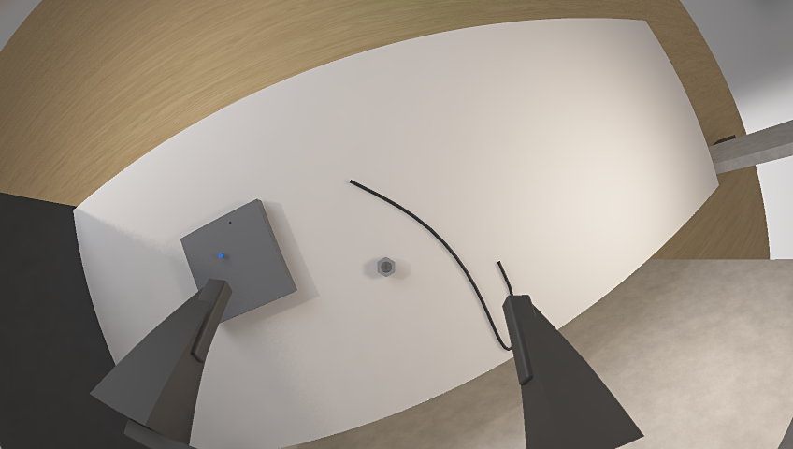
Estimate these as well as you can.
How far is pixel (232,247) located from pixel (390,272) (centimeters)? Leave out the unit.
24.1

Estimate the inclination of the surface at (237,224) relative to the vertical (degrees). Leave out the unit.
90

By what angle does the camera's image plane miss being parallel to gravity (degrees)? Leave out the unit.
83

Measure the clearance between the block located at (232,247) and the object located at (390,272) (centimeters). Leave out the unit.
12.4

